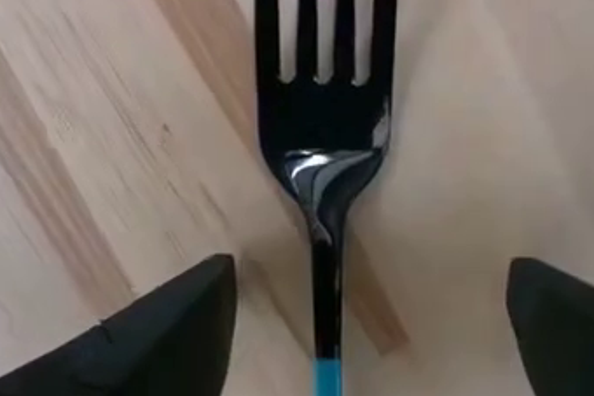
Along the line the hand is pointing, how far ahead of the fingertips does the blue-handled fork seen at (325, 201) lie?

6 mm.

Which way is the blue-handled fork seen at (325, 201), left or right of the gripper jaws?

Left.

